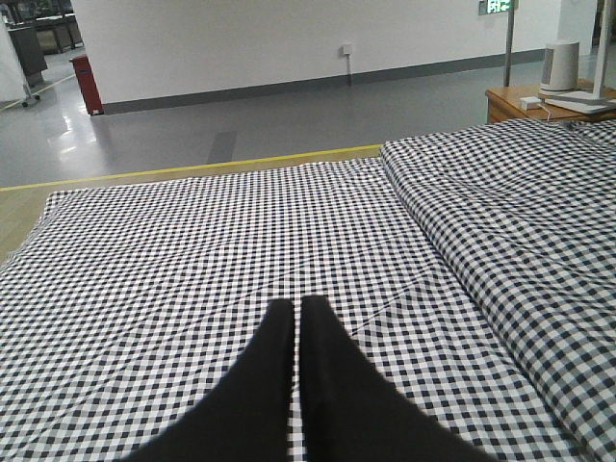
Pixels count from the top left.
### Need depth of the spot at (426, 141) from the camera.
Around 135.0 cm.

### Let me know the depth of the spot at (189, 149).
Looks like 356.6 cm.

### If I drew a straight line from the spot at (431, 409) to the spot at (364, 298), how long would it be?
It comes to 25.4 cm.

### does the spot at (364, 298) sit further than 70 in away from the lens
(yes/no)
No.

